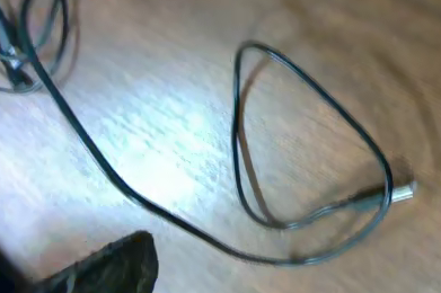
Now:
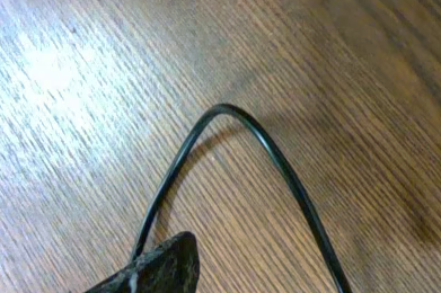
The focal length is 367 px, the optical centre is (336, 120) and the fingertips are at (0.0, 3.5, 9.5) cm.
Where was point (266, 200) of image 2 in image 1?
[295, 99]
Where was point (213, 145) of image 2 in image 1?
[252, 82]
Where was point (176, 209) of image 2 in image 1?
[246, 129]
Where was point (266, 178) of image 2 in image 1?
[290, 86]
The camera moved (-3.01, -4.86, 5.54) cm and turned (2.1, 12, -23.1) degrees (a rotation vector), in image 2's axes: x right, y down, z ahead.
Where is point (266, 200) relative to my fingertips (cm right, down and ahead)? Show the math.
Same point in image 1: (295, 99)
Lens distortion: small
With the camera's turn undone = (295, 99) rotated by (-2.1, -12, 23.1) degrees = (226, 81)
Shift in y = 81 - 200 = -119 px
Pixels from centre = 81 - 120 = -39 px
Depth = (focal length · move down - pixels from centre · move ahead) / shift = (367 · (-4.86) - (-39) · 5.54) / (-119) = (-1783.62 - (-216.06)) / (-119) = -1567.56 / (-119) = 13.2 cm
Right of the camera = (x - centre x) · depth / focal length = (266 - 336) · 13.2 / 367 = -2.5 cm
Down from the camera = (y - centre y) · depth / focal length = (200 - 120) · 13.2 / 367 = 2.9 cm
From the fingertips = (right, down, depth) - fingertips = (-2.5, 2.9, 13.2) - (0.0, 3.5, 9.5) = (-2.5, -0.6, 3.7) cm
Between the fingers? no
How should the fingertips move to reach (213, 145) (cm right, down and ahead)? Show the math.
Same point in image 1: (252, 82)
Lens distortion: small
With the camera's turn undone = (252, 82) rotated by (-2.1, -12, 23.1) degrees = (190, 45)
Shift in y = 45 - 145 = -100 px
Pixels from centre = 45 - 120 = -75 px
Depth = (focal length · move down - pixels from centre · move ahead) / shift = (367 · (-4.86) - (-75) · 5.54) / (-100) = (-1783.62 - (-415.5)) / (-100) = -1368.12 / (-100) = 13.7 cm
Right of the camera = (x - centre x) · depth / focal length = (213 - 336) · 13.7 / 367 = -4.6 cm
Down from the camera = (y - centre y) · depth / focal length = (145 - 120) · 13.7 / 367 = 0.9 cm
From the fingertips = (right, down, depth) - fingertips = (-4.6, 0.9, 13.7) - (0.0, 3.5, 9.5) = (-4.6, -2.6, 4.2) cm
Between the fingers? no
